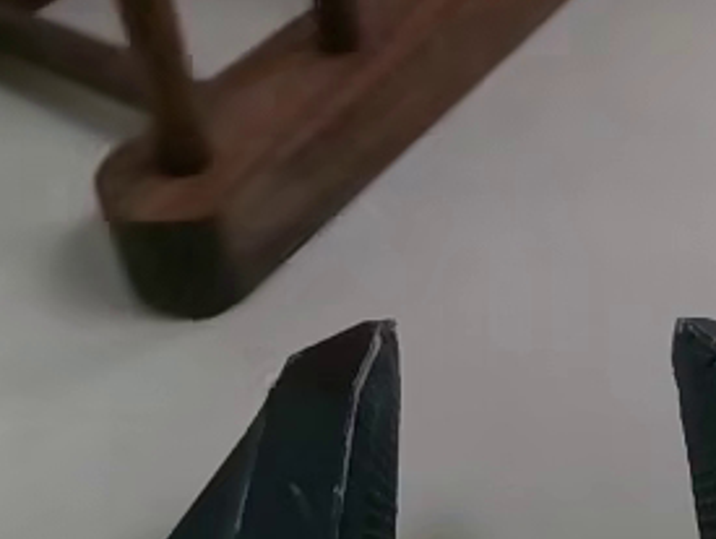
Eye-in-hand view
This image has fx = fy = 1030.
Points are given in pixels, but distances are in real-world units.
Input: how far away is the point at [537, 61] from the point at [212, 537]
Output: 6.0 inches
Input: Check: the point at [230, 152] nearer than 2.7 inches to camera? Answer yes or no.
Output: no
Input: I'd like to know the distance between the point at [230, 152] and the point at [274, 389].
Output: 3.2 inches
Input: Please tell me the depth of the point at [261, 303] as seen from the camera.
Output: 6.4 inches
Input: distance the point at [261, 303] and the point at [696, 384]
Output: 3.2 inches
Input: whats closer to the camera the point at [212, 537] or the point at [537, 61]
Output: the point at [212, 537]
